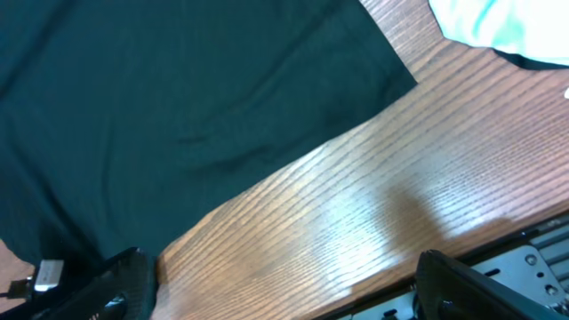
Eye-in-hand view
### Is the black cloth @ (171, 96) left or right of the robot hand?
Left.

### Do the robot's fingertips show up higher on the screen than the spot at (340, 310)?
Yes.

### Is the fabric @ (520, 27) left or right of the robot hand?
Right.

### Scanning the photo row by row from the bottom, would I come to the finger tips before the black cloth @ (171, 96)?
Yes.

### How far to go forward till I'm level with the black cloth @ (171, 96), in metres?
0.265 m.

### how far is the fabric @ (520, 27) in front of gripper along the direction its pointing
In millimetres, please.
188 mm.

